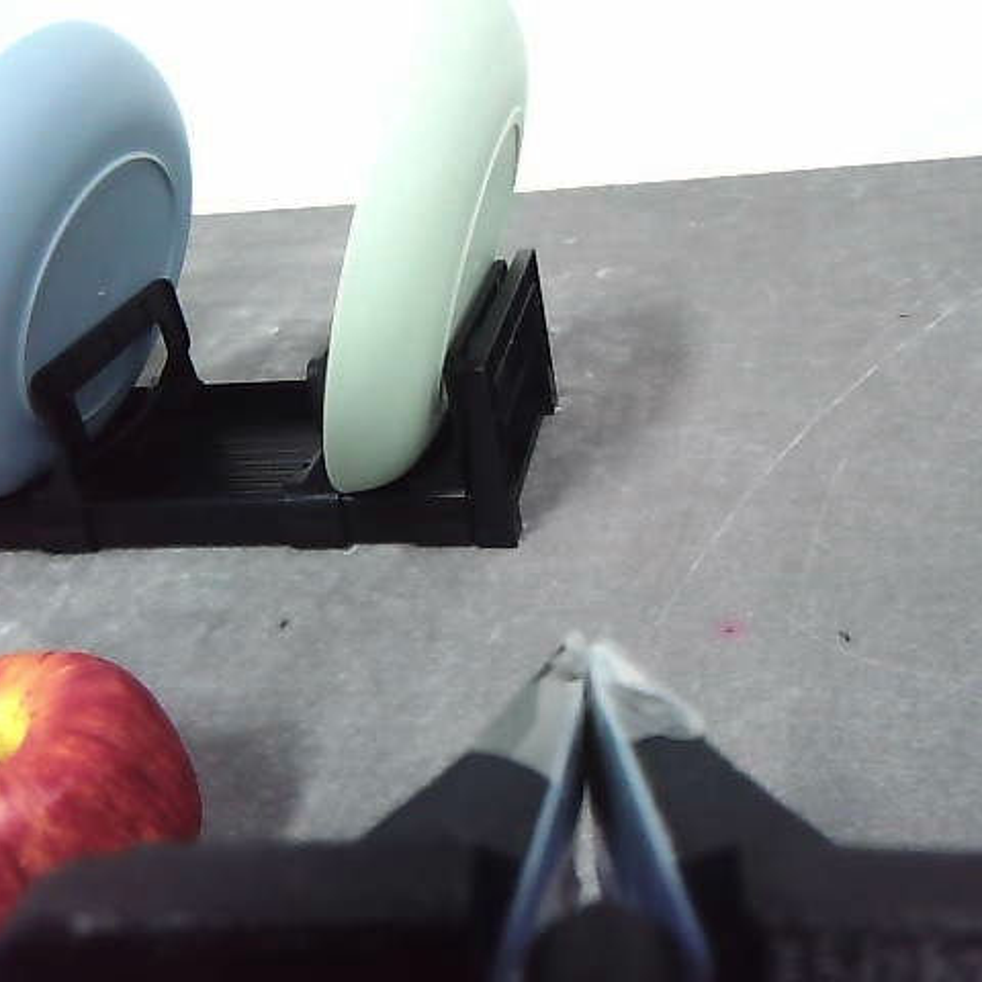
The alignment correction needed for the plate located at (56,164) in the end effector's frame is 18.0 cm to the left and 6.1 cm up.
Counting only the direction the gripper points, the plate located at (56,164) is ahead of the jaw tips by 21.7 cm.
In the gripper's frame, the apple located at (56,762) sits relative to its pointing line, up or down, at 5.8 cm down.
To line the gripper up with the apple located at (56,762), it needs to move 11.8 cm to the left.
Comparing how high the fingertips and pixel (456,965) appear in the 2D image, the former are higher.
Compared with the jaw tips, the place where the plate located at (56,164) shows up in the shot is higher.
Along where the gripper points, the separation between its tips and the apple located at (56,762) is 5.4 cm.
